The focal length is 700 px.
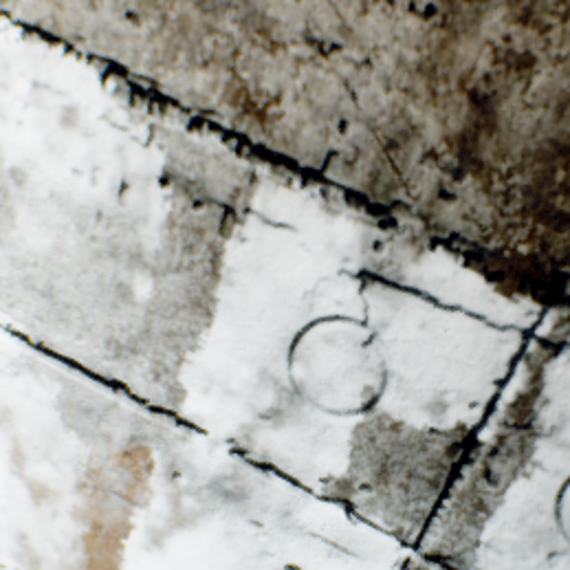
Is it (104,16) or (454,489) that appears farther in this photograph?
(104,16)

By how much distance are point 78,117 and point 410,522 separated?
57 cm

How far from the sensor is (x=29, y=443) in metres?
0.94

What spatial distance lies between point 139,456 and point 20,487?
0.19m

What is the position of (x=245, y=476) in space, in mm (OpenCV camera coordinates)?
(-44, 229, 831)

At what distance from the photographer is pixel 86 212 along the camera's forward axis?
2.75 ft

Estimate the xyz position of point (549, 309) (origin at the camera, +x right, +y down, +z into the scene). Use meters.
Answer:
(0.26, 0.02, 0.66)

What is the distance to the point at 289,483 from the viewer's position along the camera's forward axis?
2.66 ft

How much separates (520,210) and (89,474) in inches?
24.4

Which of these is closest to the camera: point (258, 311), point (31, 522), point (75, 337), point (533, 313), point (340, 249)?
point (533, 313)

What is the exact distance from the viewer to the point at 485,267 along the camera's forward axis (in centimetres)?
68

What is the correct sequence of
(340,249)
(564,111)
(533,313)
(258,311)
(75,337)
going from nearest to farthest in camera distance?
(564,111)
(533,313)
(340,249)
(258,311)
(75,337)

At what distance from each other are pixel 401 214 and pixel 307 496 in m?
0.34

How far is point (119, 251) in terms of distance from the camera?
32.8 inches

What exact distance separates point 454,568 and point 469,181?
429 millimetres

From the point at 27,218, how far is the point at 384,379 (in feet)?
1.46

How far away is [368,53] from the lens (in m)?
0.68

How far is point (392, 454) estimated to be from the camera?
2.47ft

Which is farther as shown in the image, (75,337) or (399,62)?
(75,337)

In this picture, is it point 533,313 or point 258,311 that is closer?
point 533,313

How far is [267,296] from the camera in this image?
0.77 metres

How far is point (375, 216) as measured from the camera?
712 millimetres

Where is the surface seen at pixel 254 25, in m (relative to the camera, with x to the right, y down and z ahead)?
(-0.02, -0.24, 0.72)
